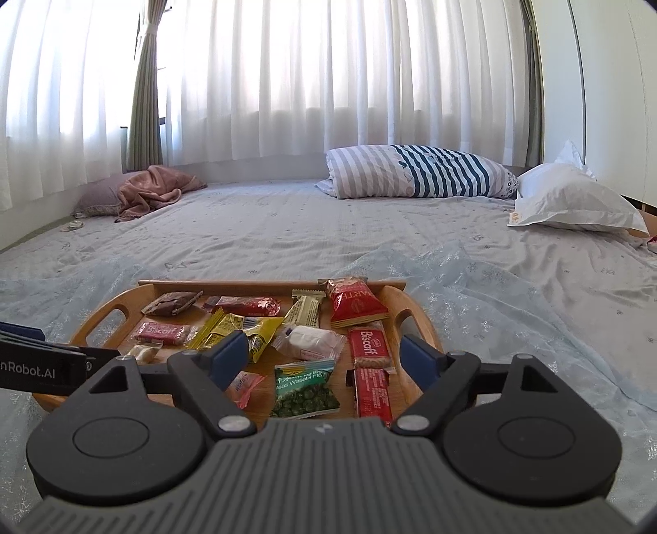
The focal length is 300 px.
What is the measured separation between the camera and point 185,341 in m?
0.292

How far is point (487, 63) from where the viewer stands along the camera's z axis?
1.331m

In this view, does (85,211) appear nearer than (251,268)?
No

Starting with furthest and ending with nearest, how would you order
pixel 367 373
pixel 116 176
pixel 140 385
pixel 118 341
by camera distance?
pixel 116 176, pixel 118 341, pixel 367 373, pixel 140 385

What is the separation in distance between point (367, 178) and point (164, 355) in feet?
3.346

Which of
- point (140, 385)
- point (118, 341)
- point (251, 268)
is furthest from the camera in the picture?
point (251, 268)

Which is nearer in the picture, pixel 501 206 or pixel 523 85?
pixel 501 206

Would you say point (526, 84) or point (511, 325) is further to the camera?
point (526, 84)

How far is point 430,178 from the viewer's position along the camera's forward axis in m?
1.188

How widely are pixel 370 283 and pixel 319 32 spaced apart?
1586 mm

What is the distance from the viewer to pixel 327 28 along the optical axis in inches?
51.70

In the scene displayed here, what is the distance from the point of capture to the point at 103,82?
3.373ft

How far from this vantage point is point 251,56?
138.5 cm

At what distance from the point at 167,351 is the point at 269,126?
4.981 ft

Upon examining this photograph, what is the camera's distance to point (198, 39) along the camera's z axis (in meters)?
1.317

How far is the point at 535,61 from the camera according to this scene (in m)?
1.224

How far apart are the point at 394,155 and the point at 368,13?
2.991 ft

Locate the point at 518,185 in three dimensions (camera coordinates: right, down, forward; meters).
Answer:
(0.911, -0.356, 1.208)

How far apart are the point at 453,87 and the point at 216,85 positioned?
133.8 cm

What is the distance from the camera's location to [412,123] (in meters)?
1.518

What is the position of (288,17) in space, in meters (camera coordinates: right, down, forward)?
(-0.200, -1.352, 1.295)

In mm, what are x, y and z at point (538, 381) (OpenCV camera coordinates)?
(63, 35, 69)

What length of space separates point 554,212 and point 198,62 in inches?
72.78
